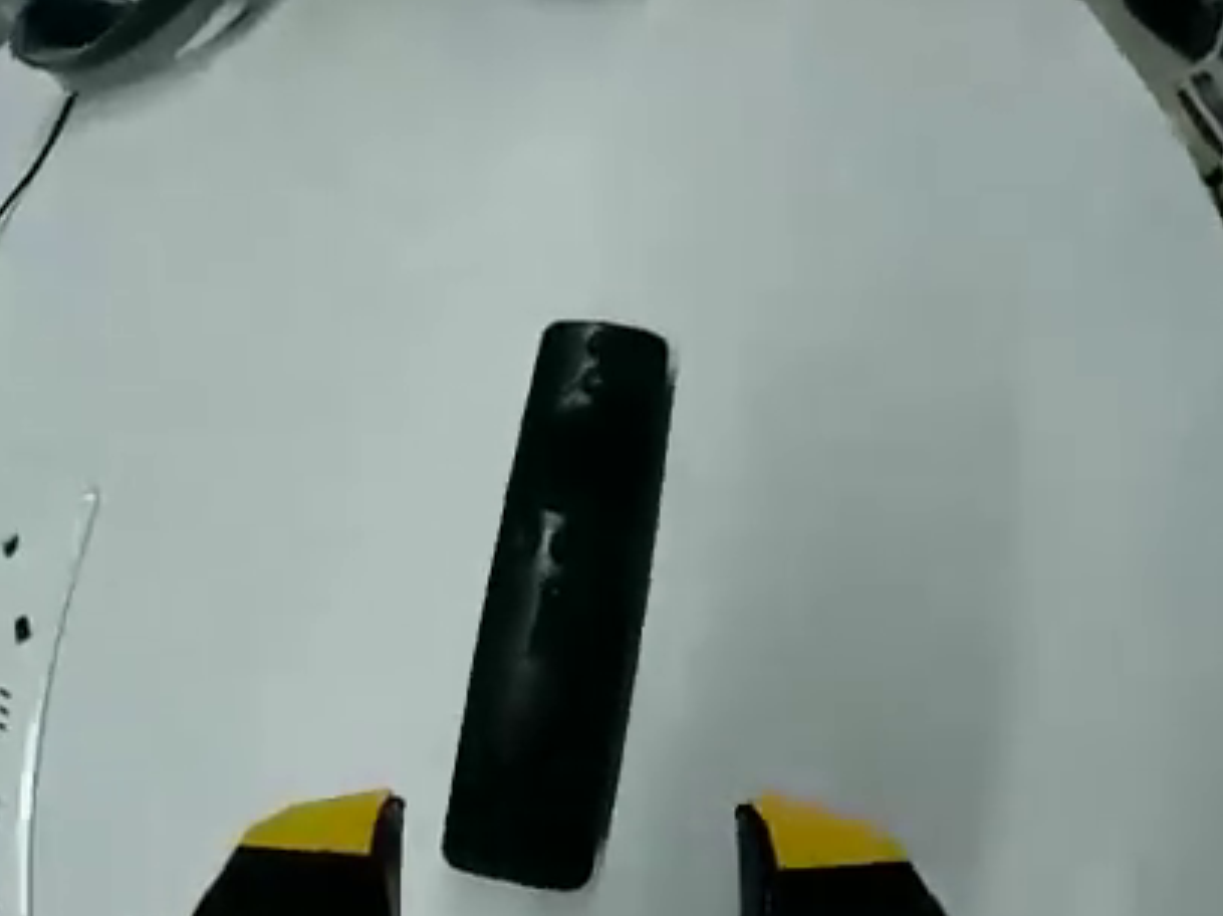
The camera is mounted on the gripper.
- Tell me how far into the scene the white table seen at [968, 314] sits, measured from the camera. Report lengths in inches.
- 7.8 inches.
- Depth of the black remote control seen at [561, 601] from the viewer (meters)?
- 0.155 meters.
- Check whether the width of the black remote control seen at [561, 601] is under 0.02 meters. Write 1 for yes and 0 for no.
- 0
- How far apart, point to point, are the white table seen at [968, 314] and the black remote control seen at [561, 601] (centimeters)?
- 18.1 centimeters.
